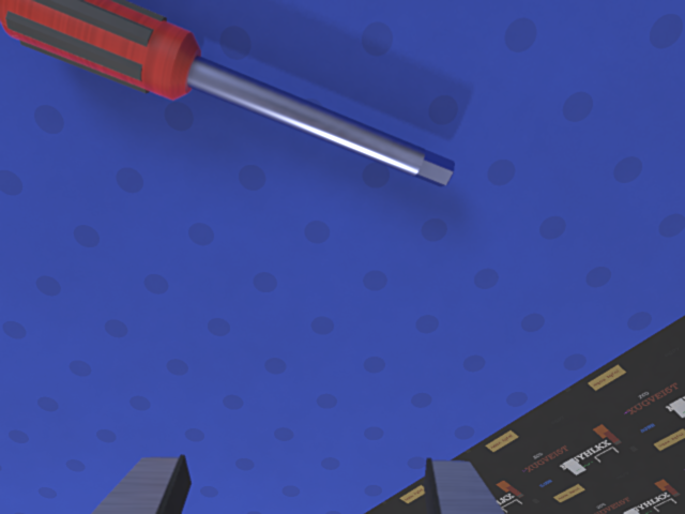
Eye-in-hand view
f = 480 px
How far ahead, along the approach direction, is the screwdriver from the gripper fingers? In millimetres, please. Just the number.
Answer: 61
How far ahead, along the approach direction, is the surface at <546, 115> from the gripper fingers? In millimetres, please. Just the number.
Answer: 80
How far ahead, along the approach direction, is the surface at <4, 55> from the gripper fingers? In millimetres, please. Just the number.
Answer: 78
